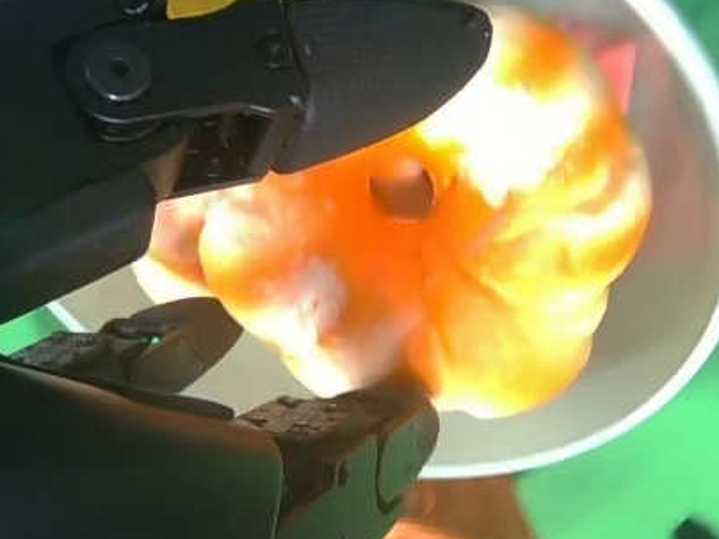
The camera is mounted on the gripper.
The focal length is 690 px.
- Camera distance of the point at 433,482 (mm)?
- The depth is 294 millimetres.
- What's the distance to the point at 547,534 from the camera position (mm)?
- Roughly 405 millimetres from the viewpoint.
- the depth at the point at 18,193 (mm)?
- About 69 millimetres from the camera.
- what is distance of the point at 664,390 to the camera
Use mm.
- Roughly 204 millimetres.
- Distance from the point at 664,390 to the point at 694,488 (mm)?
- About 170 millimetres apart.
